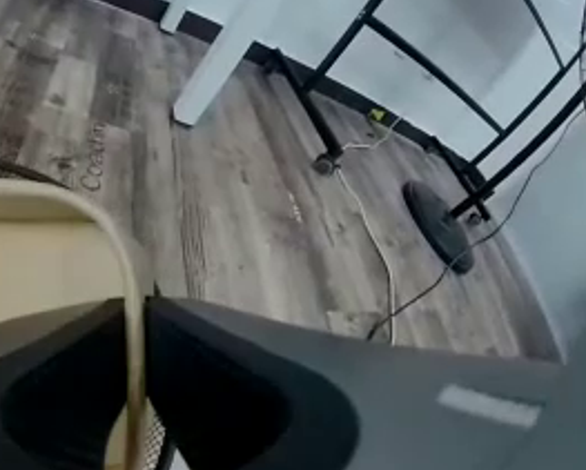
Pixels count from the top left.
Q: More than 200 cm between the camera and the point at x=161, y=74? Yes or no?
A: no
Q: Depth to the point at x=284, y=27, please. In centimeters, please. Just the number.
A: 116.5
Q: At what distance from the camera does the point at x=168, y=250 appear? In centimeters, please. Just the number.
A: 52.4
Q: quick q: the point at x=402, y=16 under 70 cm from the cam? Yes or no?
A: no
